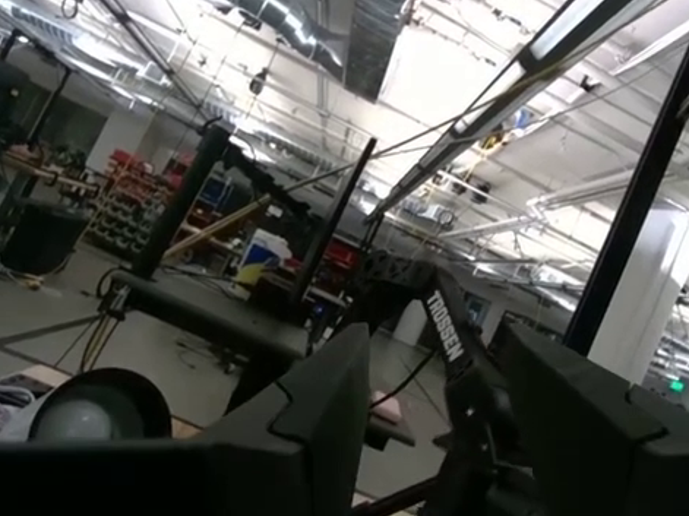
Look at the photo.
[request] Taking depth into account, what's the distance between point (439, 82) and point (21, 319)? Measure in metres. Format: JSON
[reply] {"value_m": 2.9}
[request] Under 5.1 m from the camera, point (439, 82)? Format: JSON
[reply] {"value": true}
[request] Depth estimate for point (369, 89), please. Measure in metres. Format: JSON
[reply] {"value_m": 3.5}
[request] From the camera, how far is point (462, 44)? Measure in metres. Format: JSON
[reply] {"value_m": 2.7}
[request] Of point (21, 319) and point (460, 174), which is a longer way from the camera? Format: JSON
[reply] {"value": "point (460, 174)"}
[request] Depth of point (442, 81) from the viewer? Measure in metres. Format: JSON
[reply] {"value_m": 3.2}
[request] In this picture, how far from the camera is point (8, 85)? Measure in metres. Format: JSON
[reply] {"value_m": 3.6}
